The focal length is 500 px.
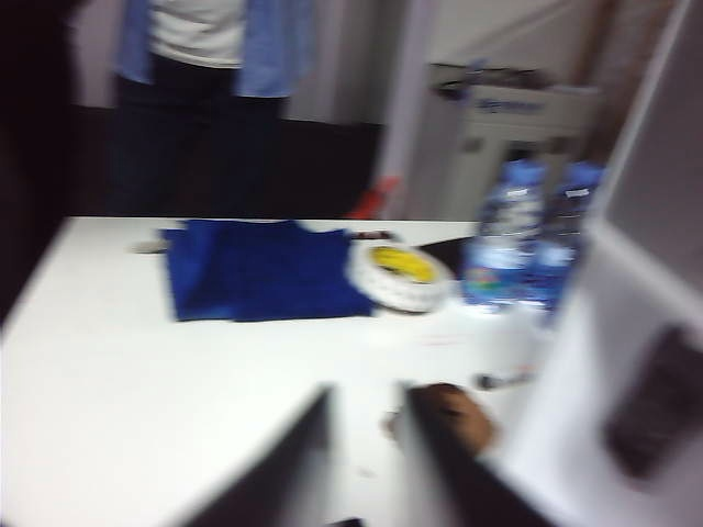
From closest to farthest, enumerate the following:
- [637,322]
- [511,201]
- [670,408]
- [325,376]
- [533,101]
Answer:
[670,408] → [637,322] → [325,376] → [511,201] → [533,101]

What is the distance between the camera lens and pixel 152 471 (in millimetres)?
342

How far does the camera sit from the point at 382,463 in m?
0.37

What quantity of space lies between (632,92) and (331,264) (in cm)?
133.5

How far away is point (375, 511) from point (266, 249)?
331 mm

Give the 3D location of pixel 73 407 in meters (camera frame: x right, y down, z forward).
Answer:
(-0.217, 0.111, 0.383)

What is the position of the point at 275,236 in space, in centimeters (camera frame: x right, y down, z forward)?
(-10.3, -3.2, 62.1)

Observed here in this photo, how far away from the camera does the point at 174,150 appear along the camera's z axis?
1214 millimetres

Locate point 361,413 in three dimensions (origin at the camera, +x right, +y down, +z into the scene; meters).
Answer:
(0.003, 0.123, 0.408)

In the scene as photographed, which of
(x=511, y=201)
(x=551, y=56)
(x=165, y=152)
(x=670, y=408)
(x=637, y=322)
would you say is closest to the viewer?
(x=670, y=408)

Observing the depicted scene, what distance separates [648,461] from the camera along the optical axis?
0.22 meters

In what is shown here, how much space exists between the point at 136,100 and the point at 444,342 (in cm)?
95.6

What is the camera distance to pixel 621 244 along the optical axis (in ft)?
0.70

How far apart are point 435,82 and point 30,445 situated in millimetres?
1842

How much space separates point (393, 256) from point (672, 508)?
39.5cm

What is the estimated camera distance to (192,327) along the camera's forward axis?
477 mm

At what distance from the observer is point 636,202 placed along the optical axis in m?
0.20

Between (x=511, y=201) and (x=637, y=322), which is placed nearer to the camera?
(x=637, y=322)

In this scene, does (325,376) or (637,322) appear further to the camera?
(325,376)

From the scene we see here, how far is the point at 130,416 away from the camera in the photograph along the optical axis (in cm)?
38.1

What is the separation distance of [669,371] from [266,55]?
1.05 m

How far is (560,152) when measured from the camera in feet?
5.44
